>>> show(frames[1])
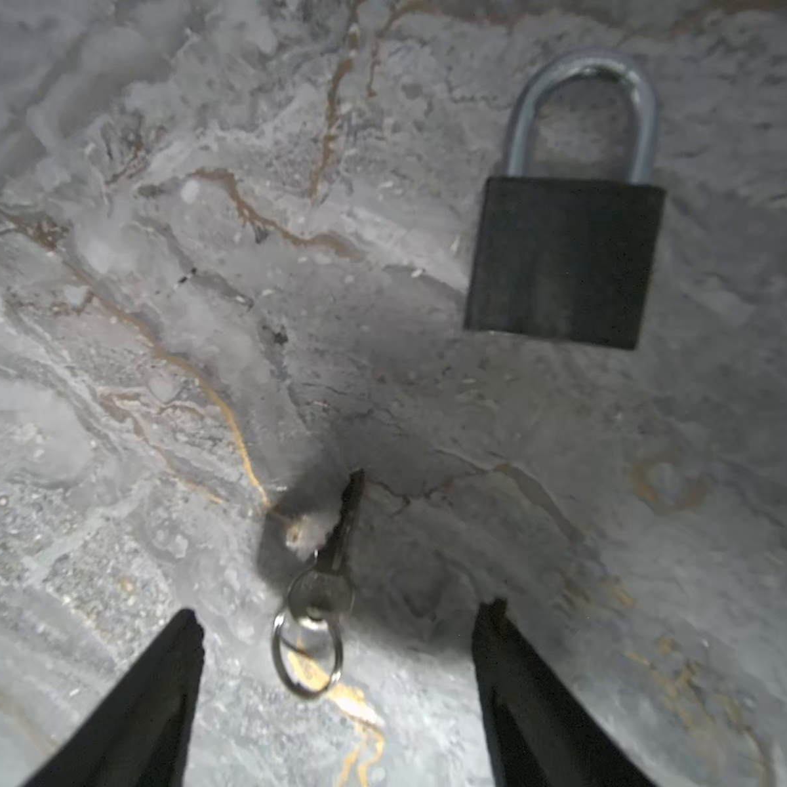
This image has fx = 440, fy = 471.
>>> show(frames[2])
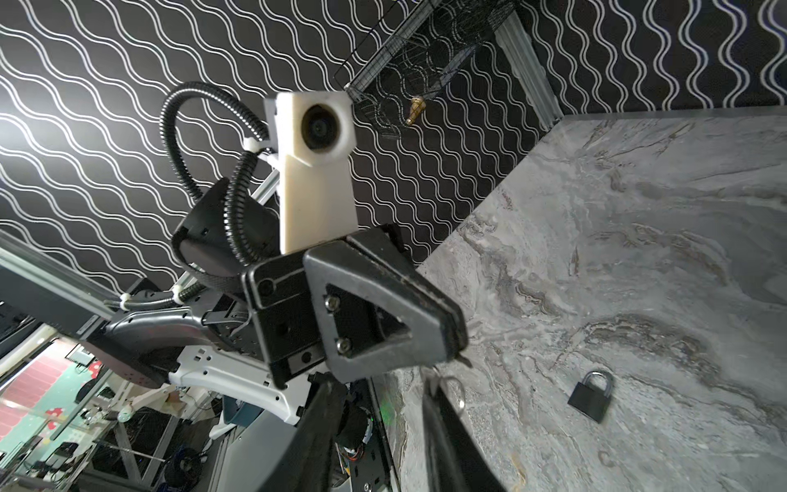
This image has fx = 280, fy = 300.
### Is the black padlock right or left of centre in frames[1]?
Right.

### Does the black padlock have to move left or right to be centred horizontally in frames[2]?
Left.

